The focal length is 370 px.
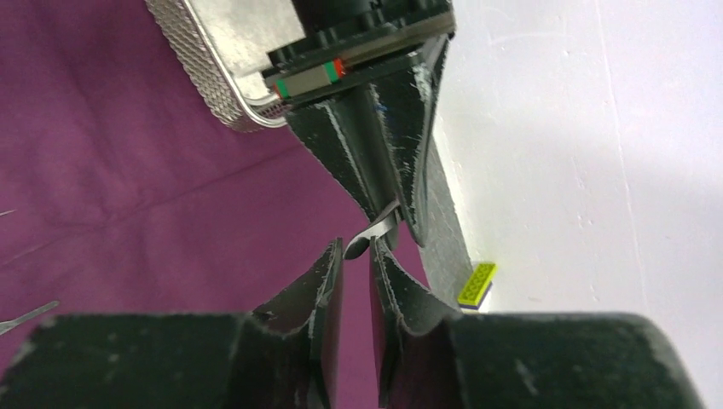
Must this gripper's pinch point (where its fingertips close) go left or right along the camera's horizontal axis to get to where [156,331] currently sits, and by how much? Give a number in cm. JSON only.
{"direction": "left", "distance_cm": 1.7}

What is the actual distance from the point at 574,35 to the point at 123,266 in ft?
1.734

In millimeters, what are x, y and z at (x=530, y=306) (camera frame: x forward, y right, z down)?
(628, 293, 172)

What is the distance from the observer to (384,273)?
0.104 metres

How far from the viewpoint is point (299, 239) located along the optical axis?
0.383m

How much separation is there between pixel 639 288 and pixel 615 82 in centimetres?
28.4

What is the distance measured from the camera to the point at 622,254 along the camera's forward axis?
0.503 metres

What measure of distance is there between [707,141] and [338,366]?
1.565ft

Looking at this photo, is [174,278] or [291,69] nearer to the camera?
[291,69]

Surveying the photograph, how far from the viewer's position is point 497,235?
0.614 m

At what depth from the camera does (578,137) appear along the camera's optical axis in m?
0.482

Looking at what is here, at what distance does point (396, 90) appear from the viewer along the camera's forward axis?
0.139 metres

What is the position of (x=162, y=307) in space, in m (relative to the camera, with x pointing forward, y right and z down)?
(0.285, -0.153, 0.079)

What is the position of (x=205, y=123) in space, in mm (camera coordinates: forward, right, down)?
(320, -134, -71)

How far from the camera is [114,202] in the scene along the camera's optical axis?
0.267m

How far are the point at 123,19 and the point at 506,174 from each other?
1.650 feet

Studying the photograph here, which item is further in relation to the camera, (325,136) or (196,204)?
(196,204)

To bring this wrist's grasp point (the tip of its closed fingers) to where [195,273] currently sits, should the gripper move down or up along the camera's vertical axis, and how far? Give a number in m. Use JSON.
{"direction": "down", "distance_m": 0.039}

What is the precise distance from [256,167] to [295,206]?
0.189ft

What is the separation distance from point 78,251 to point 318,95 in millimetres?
217

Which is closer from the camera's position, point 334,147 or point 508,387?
point 508,387

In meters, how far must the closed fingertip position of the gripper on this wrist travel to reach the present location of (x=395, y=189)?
0.033

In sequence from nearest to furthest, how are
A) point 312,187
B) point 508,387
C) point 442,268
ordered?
point 508,387
point 312,187
point 442,268

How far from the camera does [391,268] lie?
108 millimetres

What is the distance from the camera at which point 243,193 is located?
34.1cm

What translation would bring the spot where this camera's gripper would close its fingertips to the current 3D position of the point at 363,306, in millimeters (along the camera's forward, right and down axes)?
(292, 6, 104)

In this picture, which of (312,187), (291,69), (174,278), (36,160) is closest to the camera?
(291,69)
